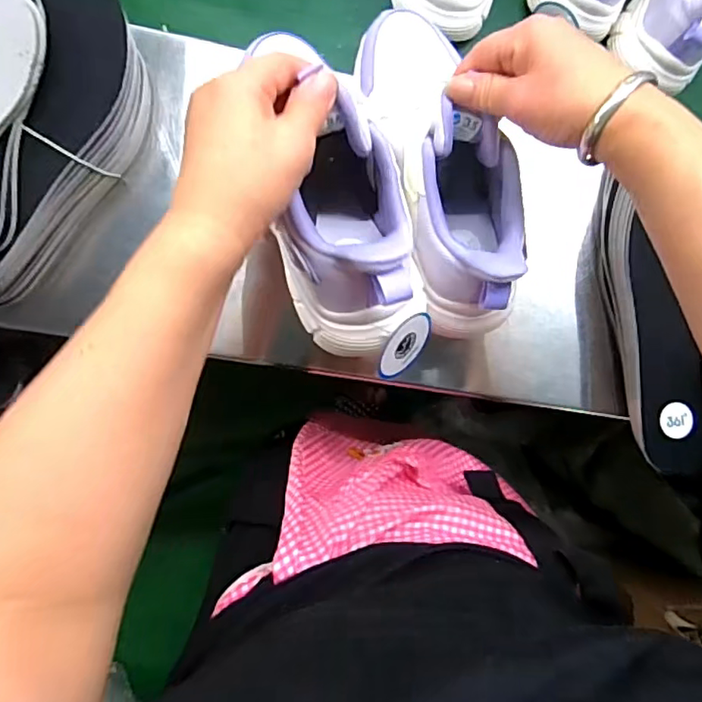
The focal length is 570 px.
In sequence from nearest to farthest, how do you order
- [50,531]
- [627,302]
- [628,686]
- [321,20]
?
[628,686] < [50,531] < [627,302] < [321,20]

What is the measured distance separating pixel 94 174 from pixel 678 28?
0.446 meters

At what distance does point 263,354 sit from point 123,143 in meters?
0.256

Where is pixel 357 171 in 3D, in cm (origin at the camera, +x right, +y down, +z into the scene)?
(0.5, -11.7, 36.4)

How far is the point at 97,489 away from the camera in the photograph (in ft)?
0.812

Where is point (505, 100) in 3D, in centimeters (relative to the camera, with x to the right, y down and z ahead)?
(8.1, -13.2, 28.4)

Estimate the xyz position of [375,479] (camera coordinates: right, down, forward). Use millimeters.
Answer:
(20, 96, 441)

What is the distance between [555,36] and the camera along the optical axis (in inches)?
10.42

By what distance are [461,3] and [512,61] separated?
20.0cm

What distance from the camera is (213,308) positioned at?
0.275 m

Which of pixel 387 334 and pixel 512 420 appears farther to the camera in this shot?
pixel 512 420

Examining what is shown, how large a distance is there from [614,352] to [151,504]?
0.369 meters

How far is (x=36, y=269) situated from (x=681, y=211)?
1.373ft

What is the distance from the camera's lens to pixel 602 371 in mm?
482

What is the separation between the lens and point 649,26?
1.408 feet

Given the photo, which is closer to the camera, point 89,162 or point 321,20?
point 89,162

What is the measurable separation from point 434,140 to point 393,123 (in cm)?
6.5

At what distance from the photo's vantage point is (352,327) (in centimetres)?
34.9

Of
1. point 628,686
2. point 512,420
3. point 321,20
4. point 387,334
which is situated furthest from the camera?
point 512,420

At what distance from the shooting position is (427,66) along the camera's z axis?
0.394 metres

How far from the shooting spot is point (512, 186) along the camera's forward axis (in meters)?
0.342

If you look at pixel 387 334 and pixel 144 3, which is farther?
pixel 144 3

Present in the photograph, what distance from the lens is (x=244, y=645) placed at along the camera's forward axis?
0.233m
